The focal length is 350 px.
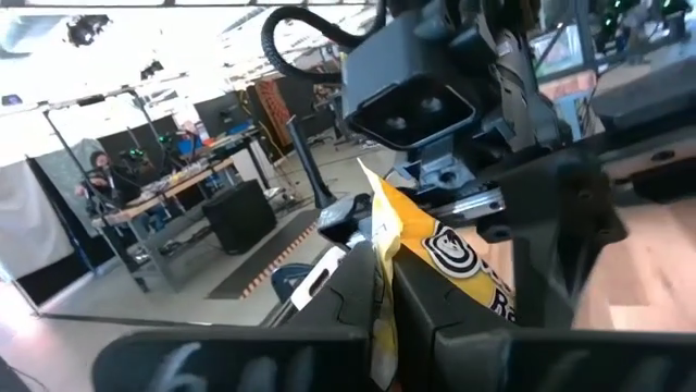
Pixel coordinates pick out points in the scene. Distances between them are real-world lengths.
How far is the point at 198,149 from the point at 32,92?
1.728 meters

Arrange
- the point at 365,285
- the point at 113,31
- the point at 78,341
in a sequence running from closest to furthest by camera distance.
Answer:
the point at 365,285, the point at 78,341, the point at 113,31

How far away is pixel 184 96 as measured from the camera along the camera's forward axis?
4.508 meters

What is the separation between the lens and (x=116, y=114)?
3.953 metres

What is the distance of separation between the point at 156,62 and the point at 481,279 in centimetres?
517.4

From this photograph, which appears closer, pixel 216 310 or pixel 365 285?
pixel 365 285

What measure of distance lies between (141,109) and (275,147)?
1.752m

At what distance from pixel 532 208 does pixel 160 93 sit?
5032mm

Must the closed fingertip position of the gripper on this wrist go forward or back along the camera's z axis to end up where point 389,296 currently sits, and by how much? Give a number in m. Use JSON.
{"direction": "back", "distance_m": 0.021}

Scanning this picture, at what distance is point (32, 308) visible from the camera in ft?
12.715

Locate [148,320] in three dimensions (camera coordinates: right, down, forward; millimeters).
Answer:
(-1667, 1003, 2882)

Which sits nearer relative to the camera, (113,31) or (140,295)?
(140,295)

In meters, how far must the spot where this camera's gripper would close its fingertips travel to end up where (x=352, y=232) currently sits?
0.101

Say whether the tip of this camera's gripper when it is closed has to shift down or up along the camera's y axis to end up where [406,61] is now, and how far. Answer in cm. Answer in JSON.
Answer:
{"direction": "up", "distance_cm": 7.2}

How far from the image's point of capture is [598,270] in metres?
0.411

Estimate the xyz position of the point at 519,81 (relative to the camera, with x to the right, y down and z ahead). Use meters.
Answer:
(0.088, -0.061, 0.182)

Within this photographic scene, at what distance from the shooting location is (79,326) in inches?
130.60

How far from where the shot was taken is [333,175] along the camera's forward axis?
15.660 ft

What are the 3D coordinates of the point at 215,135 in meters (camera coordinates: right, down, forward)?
(-1.688, -0.795, 4.408)

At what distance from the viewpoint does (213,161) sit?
3971mm

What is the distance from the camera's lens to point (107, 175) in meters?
3.487

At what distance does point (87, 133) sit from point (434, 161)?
4659 mm

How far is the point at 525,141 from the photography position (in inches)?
6.50

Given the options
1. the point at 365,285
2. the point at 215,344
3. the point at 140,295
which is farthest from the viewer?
the point at 140,295

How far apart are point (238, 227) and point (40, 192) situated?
2337 mm

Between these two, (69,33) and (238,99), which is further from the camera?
(238,99)

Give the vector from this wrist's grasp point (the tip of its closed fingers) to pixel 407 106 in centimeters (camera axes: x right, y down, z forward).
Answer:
(1.3, -5.7, 3.6)
